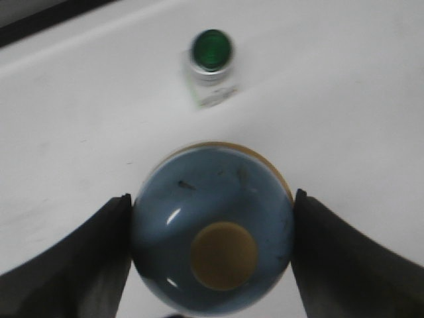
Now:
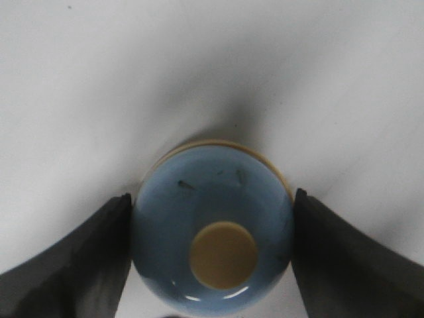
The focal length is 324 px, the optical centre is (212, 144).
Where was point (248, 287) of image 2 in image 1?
moved
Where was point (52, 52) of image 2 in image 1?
[332, 97]
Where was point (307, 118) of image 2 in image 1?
out of view
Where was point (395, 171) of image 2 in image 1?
out of view
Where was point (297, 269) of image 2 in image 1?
on the gripper
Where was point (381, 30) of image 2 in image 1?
out of view
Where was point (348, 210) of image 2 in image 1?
out of view
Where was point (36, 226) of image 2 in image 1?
[301, 177]
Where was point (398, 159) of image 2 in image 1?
out of view
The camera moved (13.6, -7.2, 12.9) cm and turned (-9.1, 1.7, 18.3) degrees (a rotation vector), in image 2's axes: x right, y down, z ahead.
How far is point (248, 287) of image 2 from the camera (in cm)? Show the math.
In image 1: it moved, so can't triangulate
Depth by eye ≈ 9.7 cm
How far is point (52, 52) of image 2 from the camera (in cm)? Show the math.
In image 1: (332, 97)
Lens distortion: small
Without the rotation = (332, 97) rotated by (9.1, -1.7, -18.3) degrees = (297, 9)
Shift in x = 297 - 52 = 245 px
Pixels from centre = 297 - 212 = 85 px
Depth = (focal length × move right - pixels from centre × move ahead) / shift = (324 × 13.6 - 85 × 12.9) / 245 = (4406.4 - 1096.5) / 245 = 3309.9 / 245 = 13.5 cm
